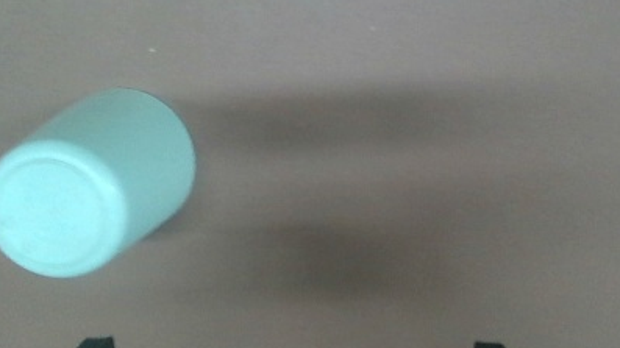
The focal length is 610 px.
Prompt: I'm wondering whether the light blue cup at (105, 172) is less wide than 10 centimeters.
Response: Yes.

